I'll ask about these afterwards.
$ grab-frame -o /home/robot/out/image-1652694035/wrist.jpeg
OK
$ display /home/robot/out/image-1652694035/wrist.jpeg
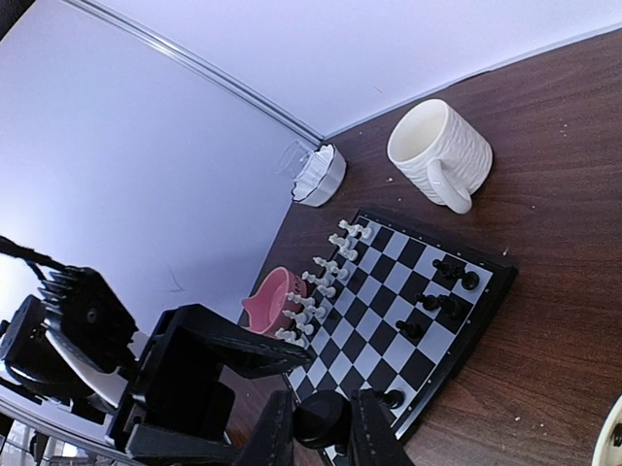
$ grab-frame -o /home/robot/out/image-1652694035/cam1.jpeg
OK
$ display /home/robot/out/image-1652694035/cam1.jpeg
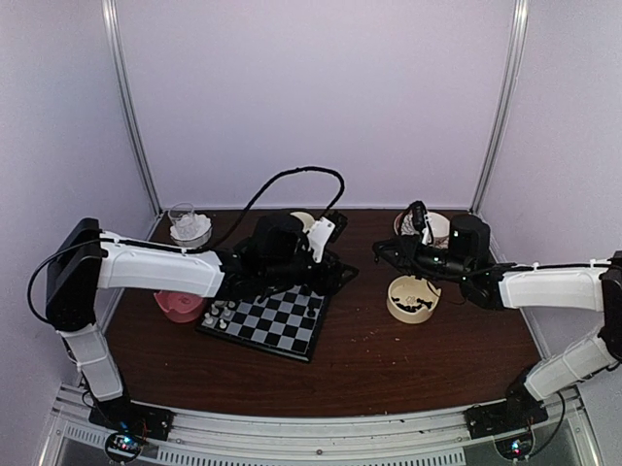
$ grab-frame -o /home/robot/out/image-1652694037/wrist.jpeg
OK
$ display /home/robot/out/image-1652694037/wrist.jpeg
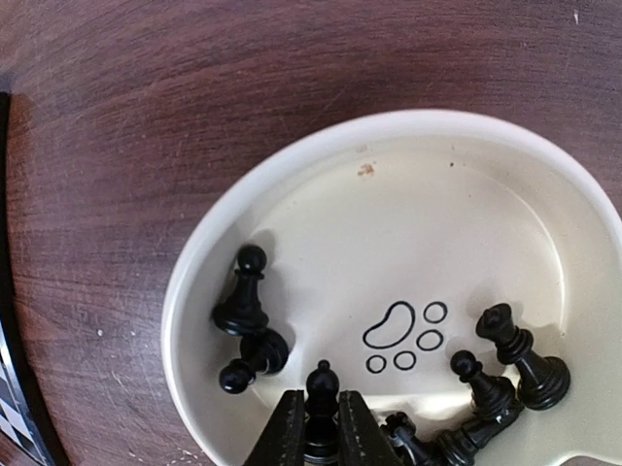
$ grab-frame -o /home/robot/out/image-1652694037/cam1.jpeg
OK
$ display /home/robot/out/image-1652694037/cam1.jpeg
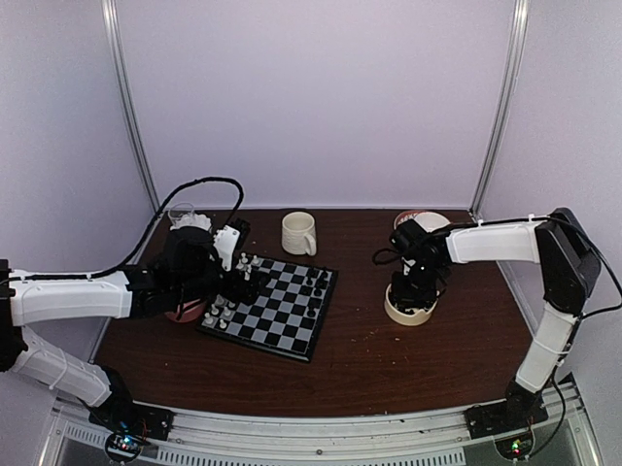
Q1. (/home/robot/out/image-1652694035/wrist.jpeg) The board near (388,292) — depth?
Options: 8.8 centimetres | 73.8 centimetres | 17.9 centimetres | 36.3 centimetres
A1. 36.3 centimetres

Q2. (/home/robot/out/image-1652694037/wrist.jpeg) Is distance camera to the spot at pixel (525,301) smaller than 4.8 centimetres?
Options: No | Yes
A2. No

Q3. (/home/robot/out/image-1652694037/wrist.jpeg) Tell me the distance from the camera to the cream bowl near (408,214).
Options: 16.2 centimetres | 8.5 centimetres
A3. 8.5 centimetres

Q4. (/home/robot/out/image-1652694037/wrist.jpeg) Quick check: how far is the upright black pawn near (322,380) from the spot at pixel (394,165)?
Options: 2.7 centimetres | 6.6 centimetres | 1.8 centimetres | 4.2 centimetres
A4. 6.6 centimetres

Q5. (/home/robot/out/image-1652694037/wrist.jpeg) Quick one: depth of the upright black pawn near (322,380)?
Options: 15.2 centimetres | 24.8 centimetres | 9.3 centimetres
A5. 9.3 centimetres

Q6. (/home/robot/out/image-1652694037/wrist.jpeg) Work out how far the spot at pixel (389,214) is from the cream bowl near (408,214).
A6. 0.5 centimetres.

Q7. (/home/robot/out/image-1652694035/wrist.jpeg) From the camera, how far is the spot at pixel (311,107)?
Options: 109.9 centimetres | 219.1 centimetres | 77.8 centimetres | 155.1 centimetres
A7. 77.8 centimetres

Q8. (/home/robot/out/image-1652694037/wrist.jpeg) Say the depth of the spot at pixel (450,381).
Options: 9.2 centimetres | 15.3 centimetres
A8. 9.2 centimetres

